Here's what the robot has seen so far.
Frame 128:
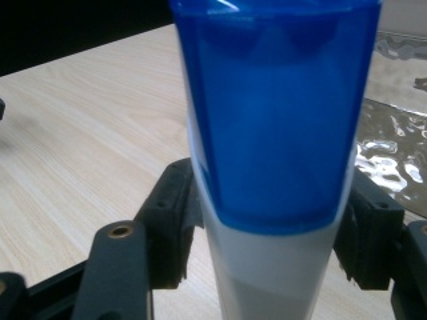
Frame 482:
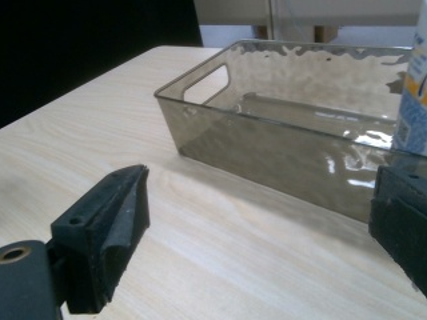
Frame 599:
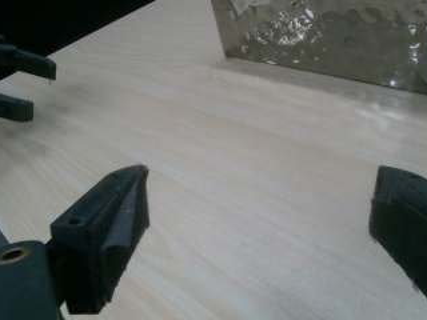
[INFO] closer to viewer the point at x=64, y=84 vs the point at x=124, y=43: the point at x=64, y=84
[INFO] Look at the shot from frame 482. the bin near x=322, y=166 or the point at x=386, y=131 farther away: the point at x=386, y=131
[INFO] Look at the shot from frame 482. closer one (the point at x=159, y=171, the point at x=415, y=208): the point at x=415, y=208
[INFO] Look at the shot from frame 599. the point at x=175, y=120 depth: 11.6 inches
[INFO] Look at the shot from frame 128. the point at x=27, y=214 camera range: 9.6 inches
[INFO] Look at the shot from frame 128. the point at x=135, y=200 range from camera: 9.5 inches
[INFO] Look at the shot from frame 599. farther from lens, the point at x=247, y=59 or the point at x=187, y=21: the point at x=187, y=21
